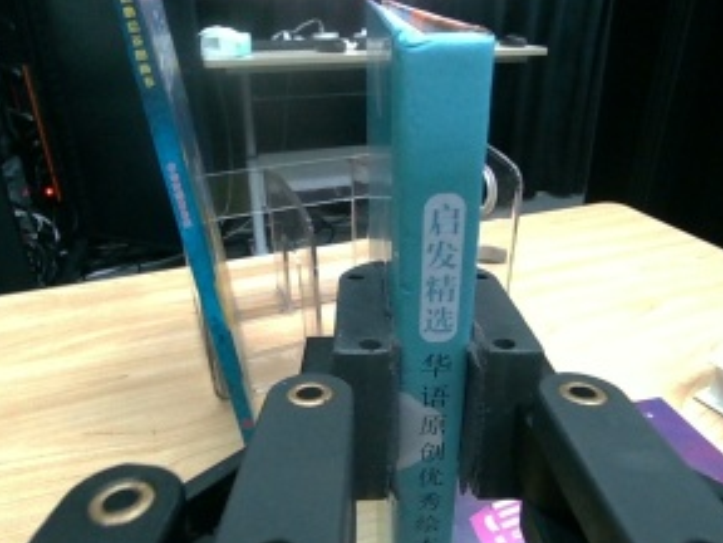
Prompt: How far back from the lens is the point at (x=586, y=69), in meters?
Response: About 2.429 m from the camera.

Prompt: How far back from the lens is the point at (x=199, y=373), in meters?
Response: About 0.420 m from the camera.

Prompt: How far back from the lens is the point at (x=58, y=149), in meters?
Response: About 1.817 m from the camera.

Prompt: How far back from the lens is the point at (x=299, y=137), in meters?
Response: About 2.008 m from the camera.

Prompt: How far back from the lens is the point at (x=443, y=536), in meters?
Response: About 0.096 m from the camera.

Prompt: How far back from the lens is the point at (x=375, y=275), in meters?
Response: About 0.109 m from the camera.

